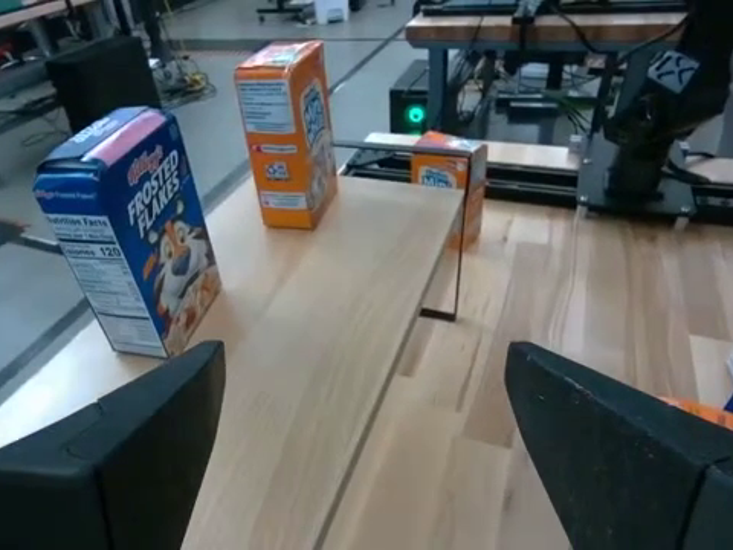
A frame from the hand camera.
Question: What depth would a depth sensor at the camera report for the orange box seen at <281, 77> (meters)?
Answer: 0.311 metres.

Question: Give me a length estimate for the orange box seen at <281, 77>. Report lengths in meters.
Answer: 0.128 metres.

